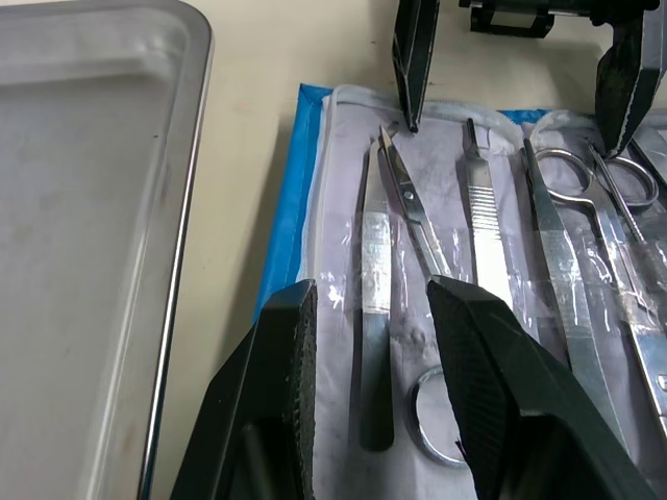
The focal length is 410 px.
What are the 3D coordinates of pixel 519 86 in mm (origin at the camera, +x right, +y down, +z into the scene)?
(86, -76, 189)

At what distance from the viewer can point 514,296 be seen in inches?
4.97

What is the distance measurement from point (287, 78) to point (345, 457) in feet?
0.571

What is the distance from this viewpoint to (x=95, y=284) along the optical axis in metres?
0.146

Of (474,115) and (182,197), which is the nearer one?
(182,197)

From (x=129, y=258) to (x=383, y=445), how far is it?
11.0cm

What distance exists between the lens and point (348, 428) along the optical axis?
0.107m

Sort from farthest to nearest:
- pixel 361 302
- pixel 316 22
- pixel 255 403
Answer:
pixel 316 22, pixel 361 302, pixel 255 403

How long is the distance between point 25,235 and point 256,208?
9.5 cm

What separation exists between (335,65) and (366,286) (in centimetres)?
13.3

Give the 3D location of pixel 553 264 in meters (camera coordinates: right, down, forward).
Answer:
(0.071, 0.005, 0.132)

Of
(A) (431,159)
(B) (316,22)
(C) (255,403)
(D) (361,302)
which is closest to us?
(C) (255,403)

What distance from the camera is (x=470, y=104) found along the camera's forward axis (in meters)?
0.171

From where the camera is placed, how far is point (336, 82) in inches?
7.85

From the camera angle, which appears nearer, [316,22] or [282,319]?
[282,319]

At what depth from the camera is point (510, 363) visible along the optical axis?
64 mm

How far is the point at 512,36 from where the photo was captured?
0.209m

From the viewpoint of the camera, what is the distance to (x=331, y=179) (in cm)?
15.1

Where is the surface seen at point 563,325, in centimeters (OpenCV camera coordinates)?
(6.9, 2.3, 12.3)

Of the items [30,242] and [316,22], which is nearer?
[30,242]

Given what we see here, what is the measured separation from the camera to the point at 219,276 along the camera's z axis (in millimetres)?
148

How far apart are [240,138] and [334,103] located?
0.047m
